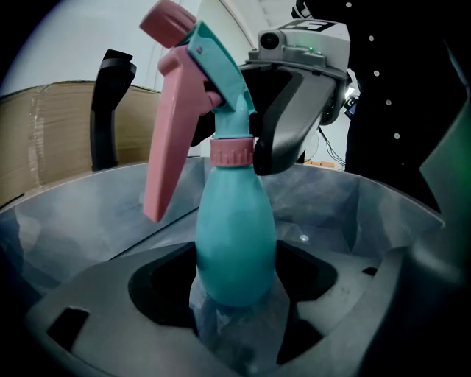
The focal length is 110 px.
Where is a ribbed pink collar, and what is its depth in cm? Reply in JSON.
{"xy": [232, 152], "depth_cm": 5.6}
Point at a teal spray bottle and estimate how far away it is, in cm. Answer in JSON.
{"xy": [235, 235], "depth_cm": 5.8}
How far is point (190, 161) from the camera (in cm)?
23.5
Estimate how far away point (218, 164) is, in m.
0.06
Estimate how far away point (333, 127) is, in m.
2.57
